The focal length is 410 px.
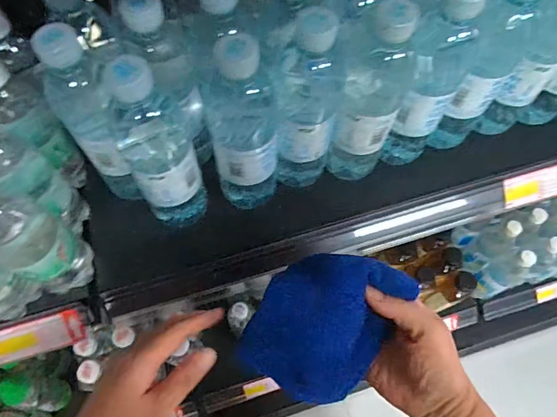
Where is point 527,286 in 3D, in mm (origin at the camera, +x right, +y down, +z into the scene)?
(600, 188, 1026)

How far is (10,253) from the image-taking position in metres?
0.371

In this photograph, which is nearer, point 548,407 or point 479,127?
point 479,127

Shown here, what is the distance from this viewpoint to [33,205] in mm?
363

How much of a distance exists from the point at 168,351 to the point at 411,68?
0.324 m

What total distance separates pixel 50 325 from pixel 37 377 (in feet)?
1.540

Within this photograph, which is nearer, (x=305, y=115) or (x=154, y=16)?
(x=154, y=16)

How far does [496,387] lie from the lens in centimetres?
158.2

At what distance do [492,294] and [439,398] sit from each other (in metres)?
0.706

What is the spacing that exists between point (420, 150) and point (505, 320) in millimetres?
1150

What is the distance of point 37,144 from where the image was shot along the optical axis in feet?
1.278

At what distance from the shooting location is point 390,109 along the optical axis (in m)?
0.394

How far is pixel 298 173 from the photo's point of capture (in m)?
0.486

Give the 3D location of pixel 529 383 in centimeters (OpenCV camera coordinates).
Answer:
(89.6, 62.5, 151.9)

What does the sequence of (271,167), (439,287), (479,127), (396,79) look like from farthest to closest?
(439,287) → (479,127) → (271,167) → (396,79)

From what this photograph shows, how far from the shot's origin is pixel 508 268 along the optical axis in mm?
905

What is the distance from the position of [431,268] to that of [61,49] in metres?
0.837

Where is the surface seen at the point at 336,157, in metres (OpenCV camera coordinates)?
(0.066, -0.058, 0.474)

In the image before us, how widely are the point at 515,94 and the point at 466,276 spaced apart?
1.673ft

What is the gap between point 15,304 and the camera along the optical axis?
0.412 m

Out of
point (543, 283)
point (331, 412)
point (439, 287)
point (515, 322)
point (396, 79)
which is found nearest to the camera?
point (396, 79)

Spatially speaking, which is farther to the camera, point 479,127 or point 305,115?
point 479,127

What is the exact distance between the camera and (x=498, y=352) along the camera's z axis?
1.579 metres
